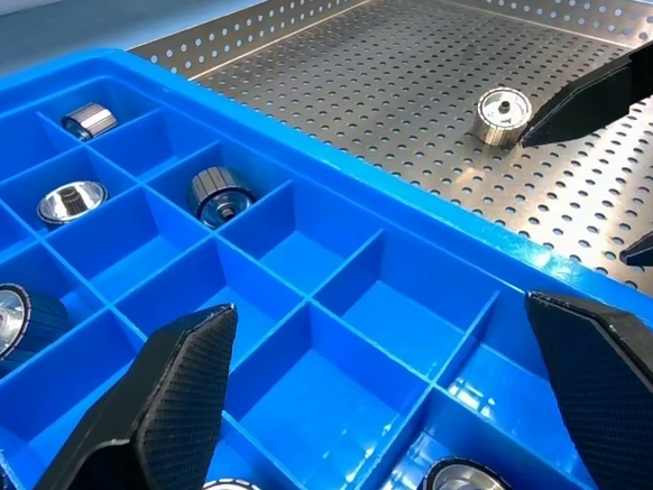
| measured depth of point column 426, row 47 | 44.7 cm. |
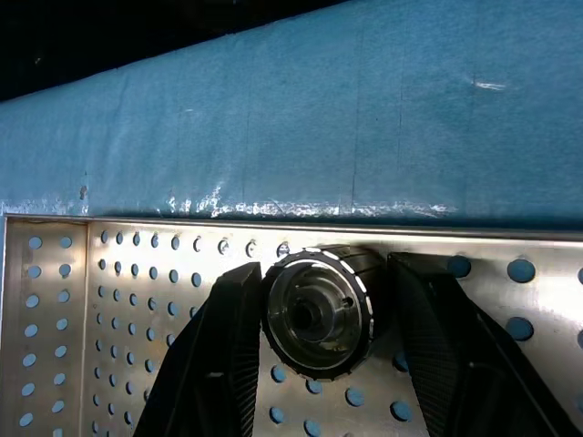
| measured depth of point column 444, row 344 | 6.9 cm. |
